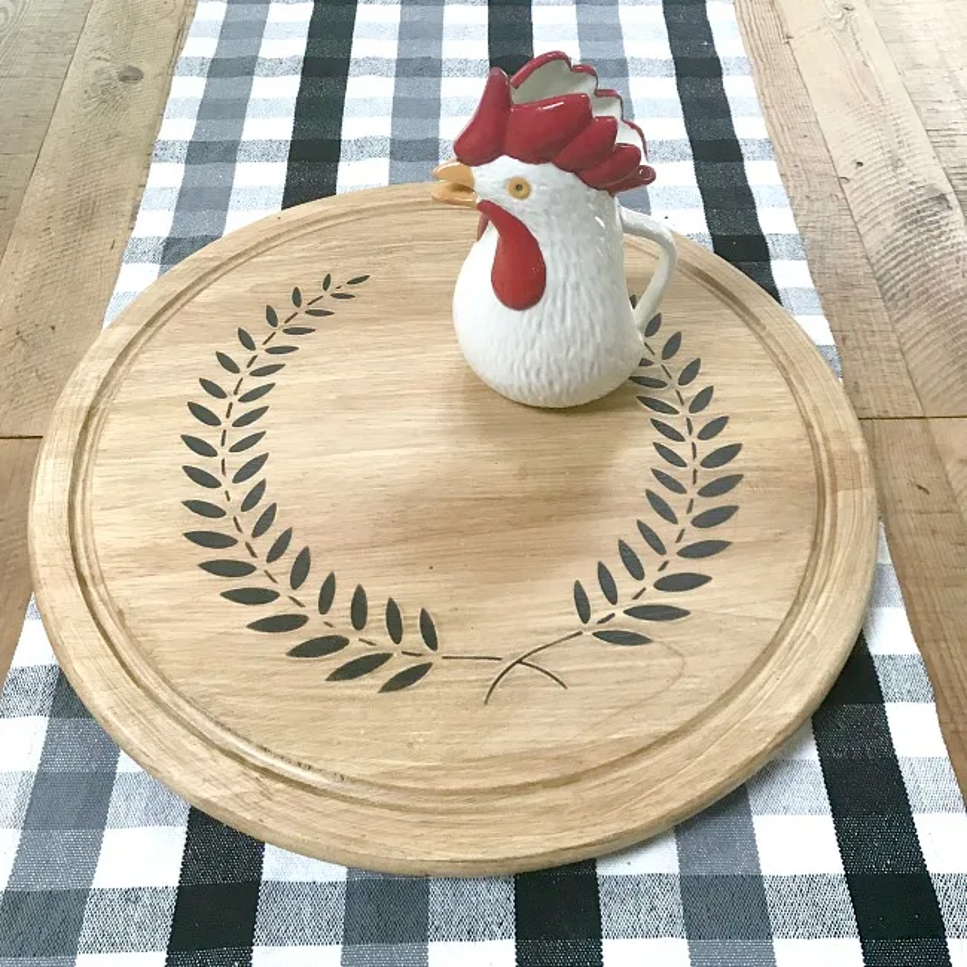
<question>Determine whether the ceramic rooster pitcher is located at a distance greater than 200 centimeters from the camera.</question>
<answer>No</answer>
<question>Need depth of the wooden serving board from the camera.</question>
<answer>It's roughly 81.8 centimeters from the lens.</answer>
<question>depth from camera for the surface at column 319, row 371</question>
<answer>89.7 centimeters from the camera.</answer>
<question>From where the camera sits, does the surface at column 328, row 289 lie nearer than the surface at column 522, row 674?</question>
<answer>No</answer>
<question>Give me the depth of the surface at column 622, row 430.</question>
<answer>It's 87.1 centimeters away.</answer>
